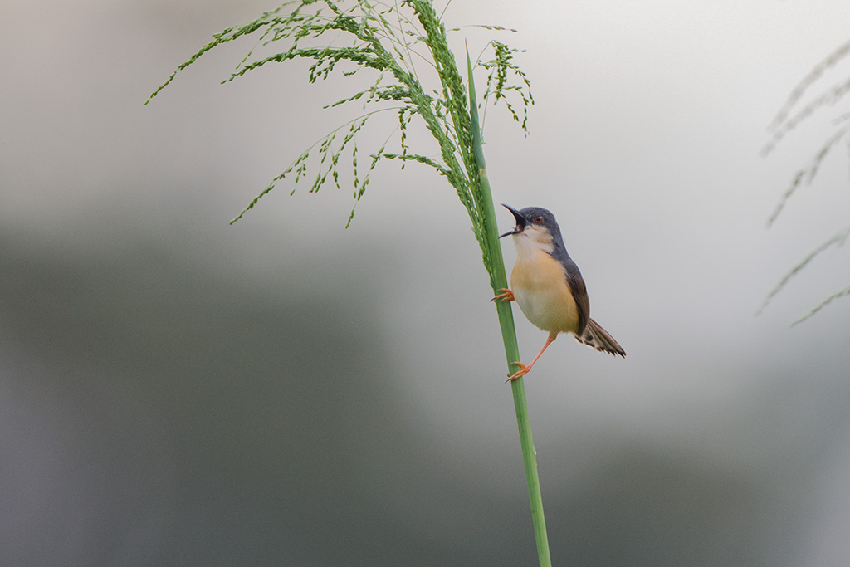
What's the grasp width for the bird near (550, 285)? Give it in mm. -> 52 mm.
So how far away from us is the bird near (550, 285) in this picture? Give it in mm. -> 530 mm.
